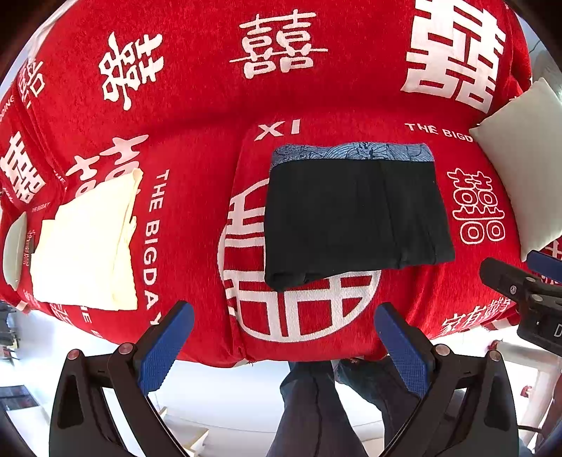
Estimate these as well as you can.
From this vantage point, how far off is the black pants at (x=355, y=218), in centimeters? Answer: Roughly 27.4 centimeters from the viewpoint.
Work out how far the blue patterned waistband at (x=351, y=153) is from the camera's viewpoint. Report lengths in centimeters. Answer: It's 29.1 centimeters away.
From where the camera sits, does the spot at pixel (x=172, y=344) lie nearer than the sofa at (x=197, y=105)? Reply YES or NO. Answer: YES.
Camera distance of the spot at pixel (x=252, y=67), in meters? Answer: Roughly 0.325 meters.
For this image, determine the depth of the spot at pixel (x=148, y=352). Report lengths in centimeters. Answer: It's 6.5 centimeters away.
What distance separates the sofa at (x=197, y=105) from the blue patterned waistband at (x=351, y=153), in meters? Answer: Roughly 0.355 meters in a straight line.
